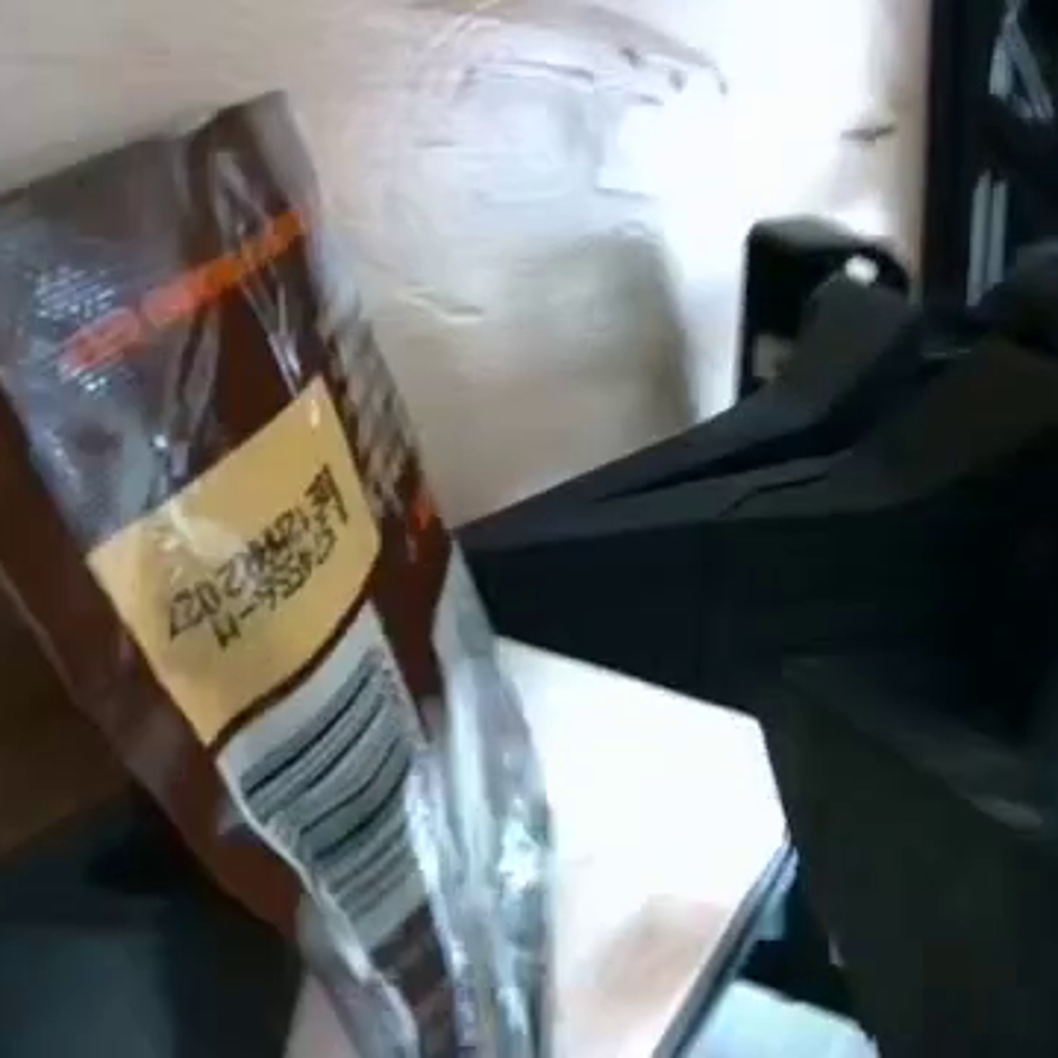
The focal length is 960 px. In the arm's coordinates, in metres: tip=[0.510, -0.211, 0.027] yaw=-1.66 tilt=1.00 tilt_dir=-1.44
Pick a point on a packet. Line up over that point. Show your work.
Packet: pixel (116, 333)
Going straight down, the gripper lands at: (357, 664)
Error right in the picture ≈ -0.052 m
Error up in the picture ≈ 0.040 m
Picture right, in the arm's axes = (cos(yaw), sin(yaw)) = (cos(-1.66), sin(-1.66)) = (-0.089, -0.996)
Picture up, in the arm's axes = (-sin(yaw), cos(yaw)) = (0.996, -0.089)
Move = error right × picture right + error up × picture up = -0.052 × (-0.089, -0.996) + 0.040 × (0.996, -0.089) = (0.044, 0.048) m
Target = tip + move = (0.510, -0.211) + (0.044, 0.048) = (0.554, -0.163) m
Length of the move = √(0.044² + 0.048²) = 0.065 m
Lined up already (within 0.02 m)? 0.065 ≥ 0.02, so no
